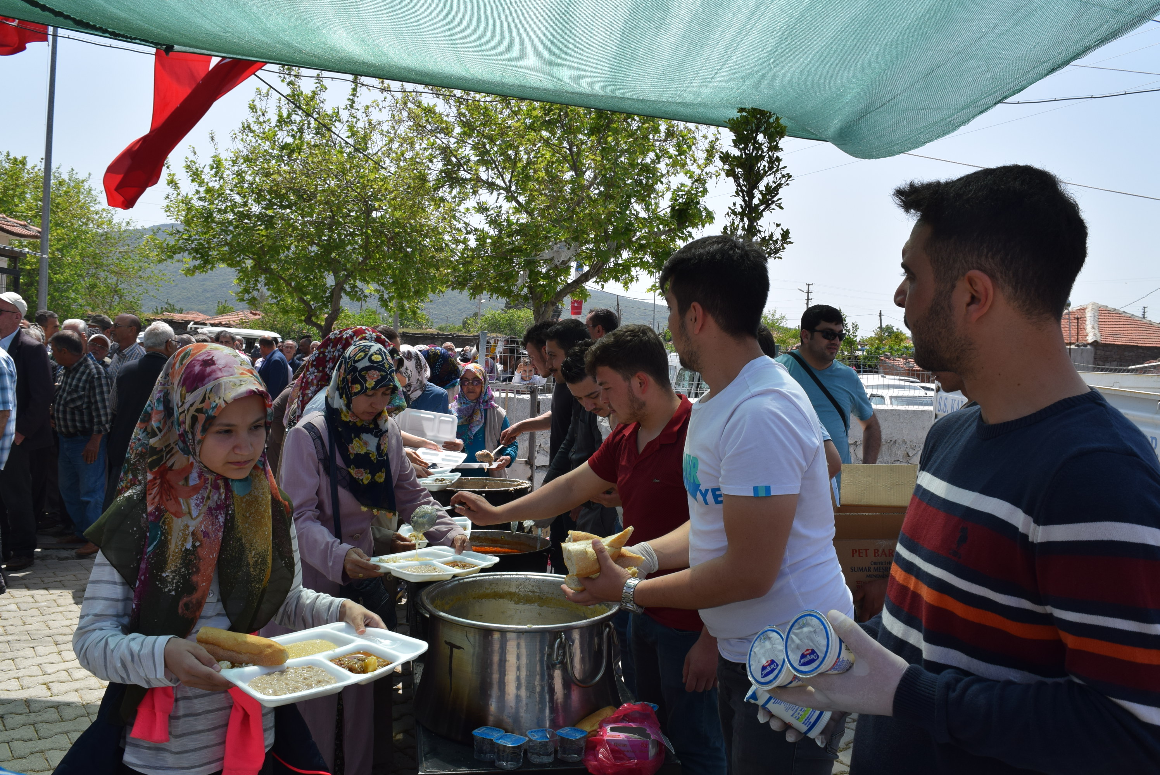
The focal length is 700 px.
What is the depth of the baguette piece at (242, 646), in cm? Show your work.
Endpoints: (196, 640), (287, 657)
True span ≈ 25.0 cm
Apparent span = √((287 - 196)² + (657 - 640)²) = 93 px
Depth = focal length × true span / apparent span = 700 × 25.0 / 93 = 188.2 cm
